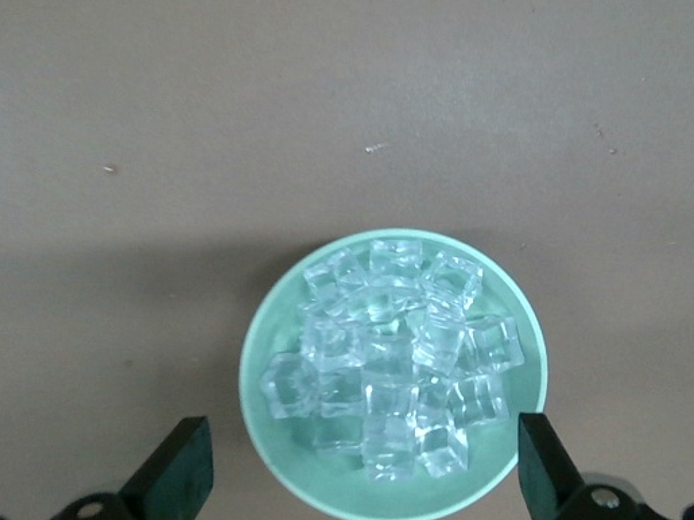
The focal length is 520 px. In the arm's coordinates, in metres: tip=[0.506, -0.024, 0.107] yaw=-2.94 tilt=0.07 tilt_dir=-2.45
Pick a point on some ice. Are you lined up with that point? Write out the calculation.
Ice: at (390, 361)
Where the gripper would land: (363, 349)
Gap right in the picture ≈ 0.012 m
Gap up in the picture ≈ -0.007 m
Picture right, in the arm's axes = (cos(yaw), sin(yaw)) = (cos(-2.94), sin(-2.94)) = (-0.980, -0.200)
Picture up, in the arm's axes = (-sin(yaw), cos(yaw)) = (0.200, -0.980)
Move = gap right × picture right + gap up × picture up = 0.012 × (-0.980, -0.200) + (-0.007) × (0.200, -0.980) = (-0.013, 0.004) m
Goal = tip + move = (0.506, -0.024) + (-0.013, 0.004) = (0.493, -0.020) m
Length of the move = √((-0.013)² + 0.004²) = 0.014 m
Lined up (within 0.02 m)? 0.014 < 0.02, so yes
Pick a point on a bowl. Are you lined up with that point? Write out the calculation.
Bowl: at (264, 442)
Where the gripper would land: (363, 349)
Gap right in the picture ≈ -0.044 m
Gap up in the picture ≈ -0.035 m
Picture right, in the arm's axes = (cos(yaw), sin(yaw)) = (cos(-2.94), sin(-2.94)) = (-0.980, -0.200)
Picture up, in the arm's axes = (-sin(yaw), cos(yaw)) = (0.200, -0.980)
Move = gap right × picture right + gap up × picture up = -0.044 × (-0.980, -0.200) + (-0.035) × (0.200, -0.980) = (0.036, 0.043) m
Goal = tip + move = (0.506, -0.024) + (0.036, 0.043) = (0.542, 0.019) m
Length of the move = √(0.036² + 0.043²) = 0.056 m
Lined up (within 0.02 m)? 0.056 ≥ 0.02, so no
